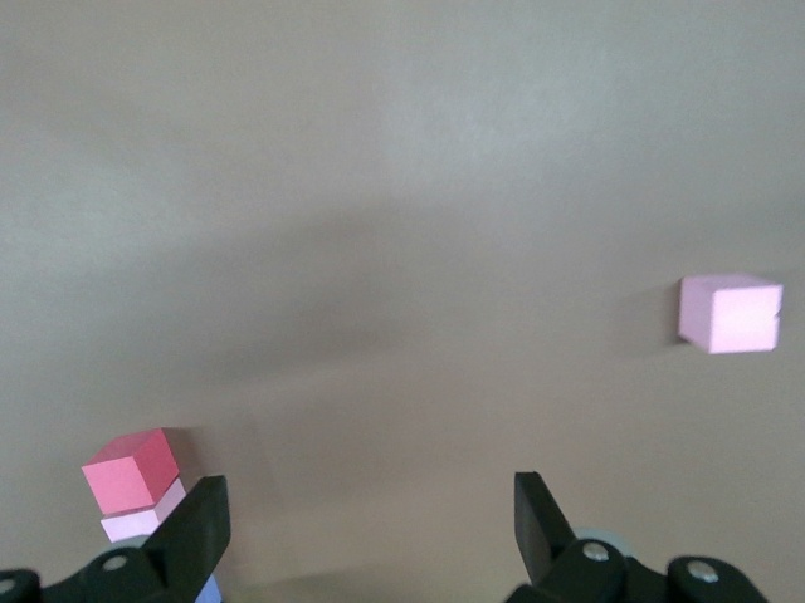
What forward distance along the approach axis separates the fingertips from the pink block seen at (727, 310)? Use m.
=> 0.286 m
What lateral offset separates the pink block seen at (727, 310) from the gripper's fingertips? Use m.
=> Right: 0.313 m
